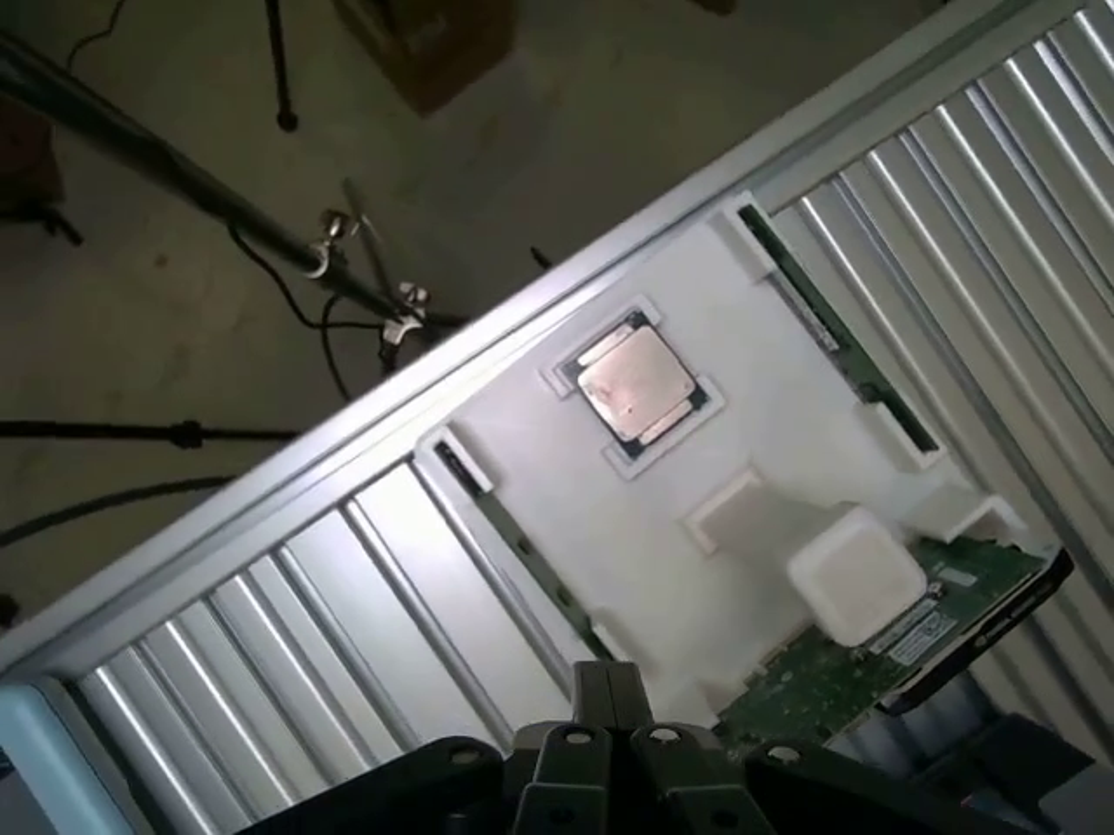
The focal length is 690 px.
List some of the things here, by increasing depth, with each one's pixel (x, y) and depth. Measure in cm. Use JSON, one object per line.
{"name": "white plastic block", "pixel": [855, 578], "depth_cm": 17.5}
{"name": "green circuit board", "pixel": [813, 688], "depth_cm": 26.8}
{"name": "white plastic block", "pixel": [949, 512], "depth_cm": 29.5}
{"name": "white plastic block", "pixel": [448, 437], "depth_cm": 29.5}
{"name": "green circuit board", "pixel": [799, 293], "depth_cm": 30.1}
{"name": "white plastic block", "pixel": [688, 705], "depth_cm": 30.4}
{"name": "white plastic block", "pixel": [879, 423], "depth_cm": 30.4}
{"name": "white plastic block", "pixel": [756, 265], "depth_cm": 30.5}
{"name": "silver CPU processor", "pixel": [634, 381], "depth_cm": 30.6}
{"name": "white plastic block", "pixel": [608, 627], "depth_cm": 31.7}
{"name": "black tripod", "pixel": [190, 434], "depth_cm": 85.7}
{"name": "brown cardboard box", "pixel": [430, 51], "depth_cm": 103.1}

